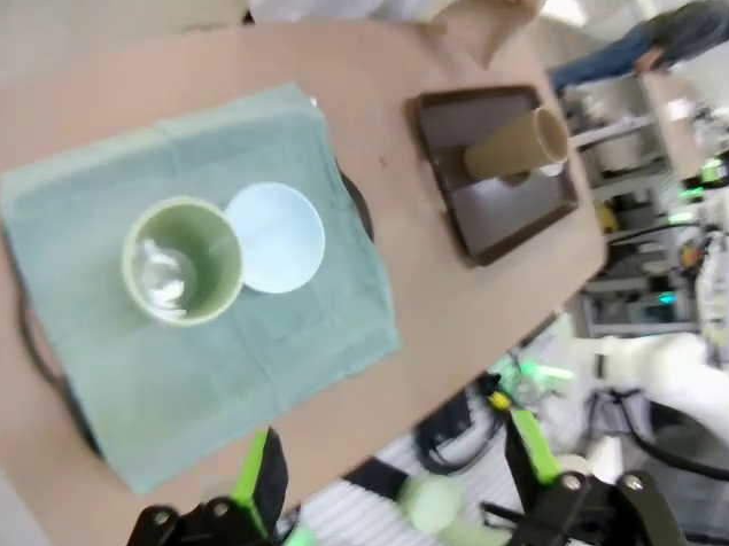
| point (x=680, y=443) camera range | 267.5 cm |
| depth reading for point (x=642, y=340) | 77.1 cm |
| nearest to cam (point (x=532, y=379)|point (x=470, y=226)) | Point (x=470, y=226) |
